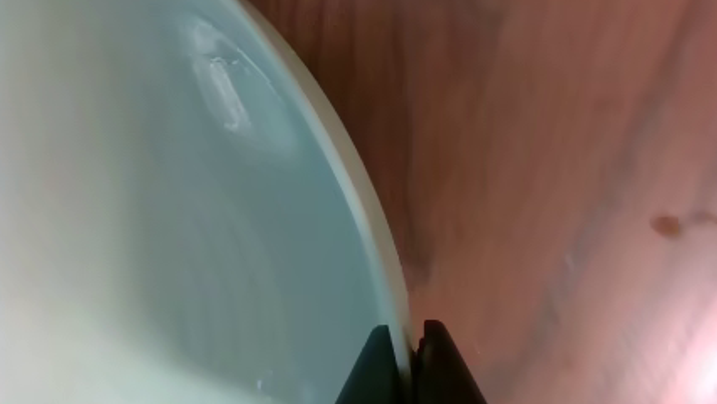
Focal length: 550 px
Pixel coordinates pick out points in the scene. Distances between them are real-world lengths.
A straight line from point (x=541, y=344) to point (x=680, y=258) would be 4.6cm long.
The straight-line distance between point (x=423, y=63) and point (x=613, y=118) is 5.5cm.
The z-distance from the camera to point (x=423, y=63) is 15.5cm.
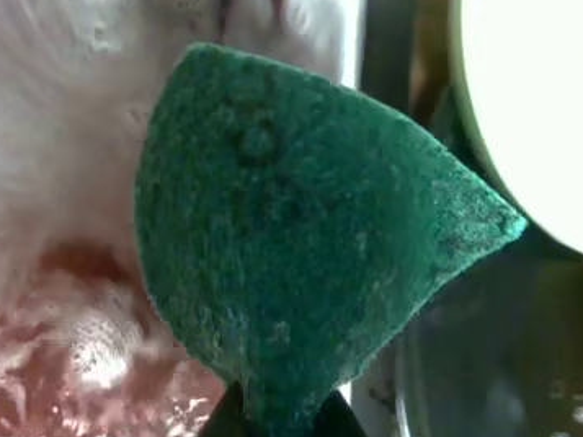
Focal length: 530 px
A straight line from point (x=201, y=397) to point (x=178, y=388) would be 0.8cm long.
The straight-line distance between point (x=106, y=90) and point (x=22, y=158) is 3.6cm.
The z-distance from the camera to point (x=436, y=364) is 21.2cm.
